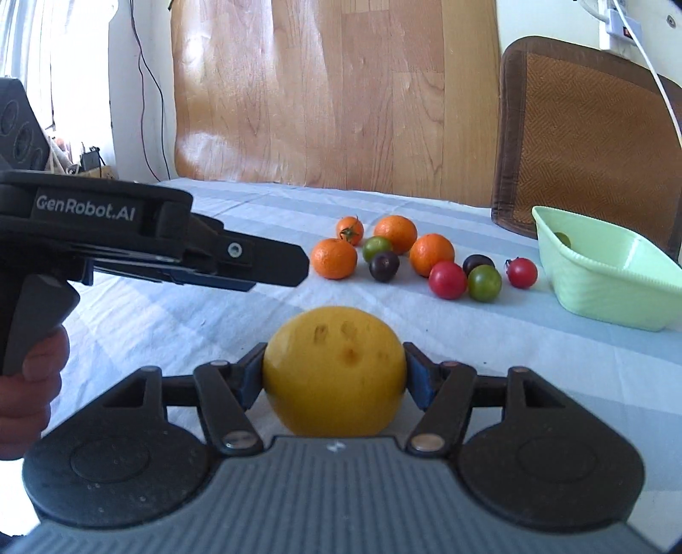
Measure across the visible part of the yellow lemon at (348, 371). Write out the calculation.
Actual span ≈ 4.7 cm
Edge pixels: (263, 371), (406, 371)
Span in the image = 406 − 263 = 143 px
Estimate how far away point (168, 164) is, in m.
0.77
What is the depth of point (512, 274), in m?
0.25
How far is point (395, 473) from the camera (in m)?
0.05
